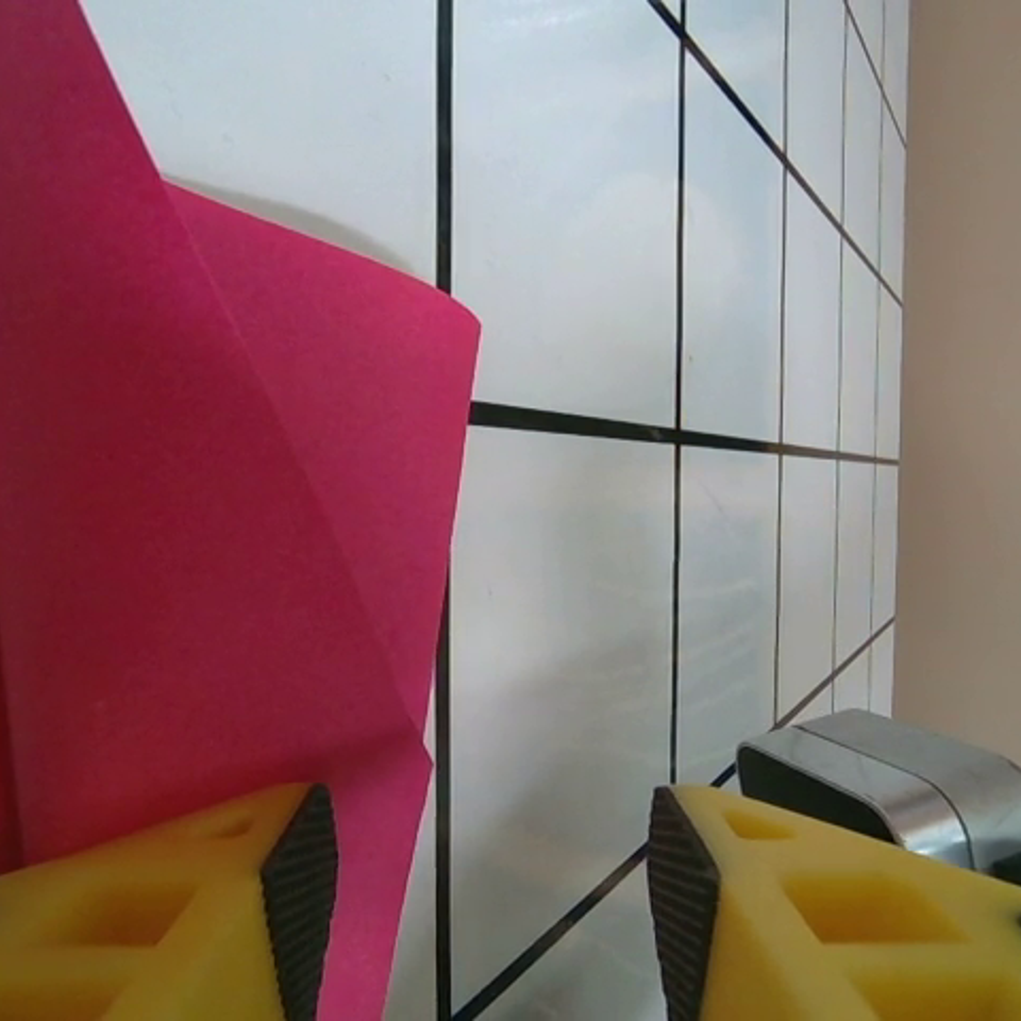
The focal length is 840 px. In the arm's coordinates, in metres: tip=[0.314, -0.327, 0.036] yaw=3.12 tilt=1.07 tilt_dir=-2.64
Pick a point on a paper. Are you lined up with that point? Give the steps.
Paper: at (169, 420)
Going straight down, the gripper lands at: (342, 786)
Error right in the picture ≈ -0.025 m
Error up in the picture ≈ 0.043 m
Picture right, in the arm's axes = (cos(yaw), sin(yaw)) = (cos(3.12), sin(3.12)) = (-1.000, 0.022)
Picture up, in the arm's axes = (-sin(yaw), cos(yaw)) = (-0.022, -1.000)
Move = error right × picture right + error up × picture up = -0.025 × (-1.000, 0.022) + 0.043 × (-0.022, -1.000) = (0.024, -0.044) m
Goal = tip + move = (0.314, -0.327) + (0.024, -0.044) = (0.338, -0.371) m
Length of the move = √(0.024² + (-0.044)²) = 0.050 m
Lined up (within 0.02 m)? 0.050 ≥ 0.02, so no
